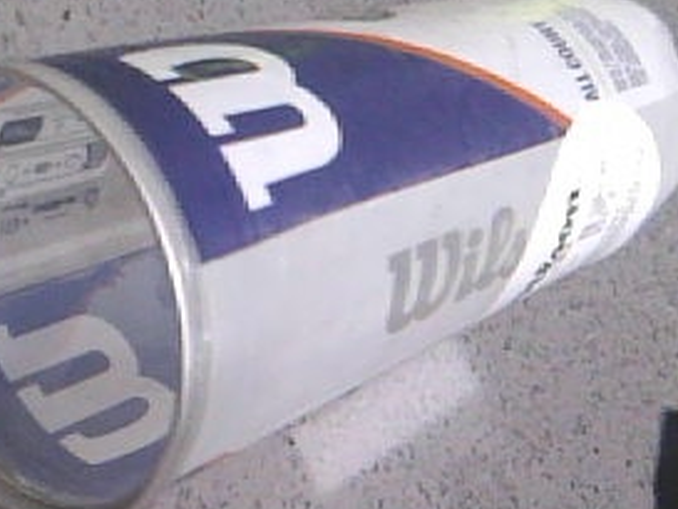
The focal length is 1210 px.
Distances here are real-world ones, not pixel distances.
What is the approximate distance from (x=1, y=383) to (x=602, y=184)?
0.135 metres

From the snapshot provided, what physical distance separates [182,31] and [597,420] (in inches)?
6.84

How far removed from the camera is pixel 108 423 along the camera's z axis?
0.236 m

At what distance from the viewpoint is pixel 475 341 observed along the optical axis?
1.111 ft

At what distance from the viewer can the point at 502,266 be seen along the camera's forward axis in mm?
242

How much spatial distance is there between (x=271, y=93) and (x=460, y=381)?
5.91 inches

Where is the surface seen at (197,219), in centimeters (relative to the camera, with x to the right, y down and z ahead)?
(-2.0, -0.5, 17.0)

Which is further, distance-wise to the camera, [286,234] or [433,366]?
[433,366]

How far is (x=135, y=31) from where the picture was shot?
0.915 feet

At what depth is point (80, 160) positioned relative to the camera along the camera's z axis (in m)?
0.252

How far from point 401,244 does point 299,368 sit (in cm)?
3.0

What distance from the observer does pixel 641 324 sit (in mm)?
411

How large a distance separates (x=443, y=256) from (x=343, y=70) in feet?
0.123

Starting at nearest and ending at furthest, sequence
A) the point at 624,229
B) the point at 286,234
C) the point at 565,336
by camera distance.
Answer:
the point at 286,234 < the point at 624,229 < the point at 565,336

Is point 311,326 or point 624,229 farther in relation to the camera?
point 624,229

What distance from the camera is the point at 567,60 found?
0.272 meters

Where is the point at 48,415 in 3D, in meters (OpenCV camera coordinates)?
(-0.055, 0.030, 0.226)

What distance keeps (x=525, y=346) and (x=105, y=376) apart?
0.500ft

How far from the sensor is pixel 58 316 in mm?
238

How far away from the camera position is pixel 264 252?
0.179 meters

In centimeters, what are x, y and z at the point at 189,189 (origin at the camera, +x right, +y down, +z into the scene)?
(-2.1, -0.9, 17.1)

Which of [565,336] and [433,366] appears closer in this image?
[433,366]

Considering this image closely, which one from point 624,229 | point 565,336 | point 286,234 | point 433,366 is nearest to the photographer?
point 286,234
